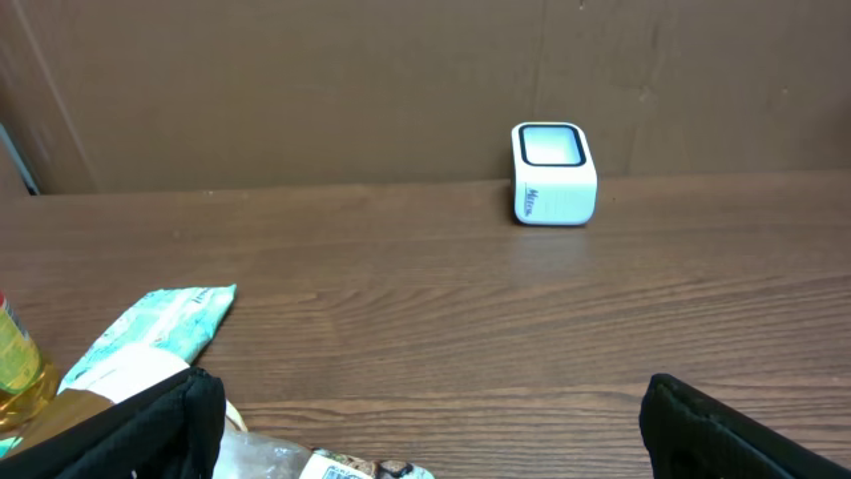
The left/right displacement of the teal packet at column 173, row 319 relative to the tool tip is 20 centimetres to the left.
Along where the gripper points, the separation between its tips and the teal packet at column 173, row 319 is 21 centimetres.
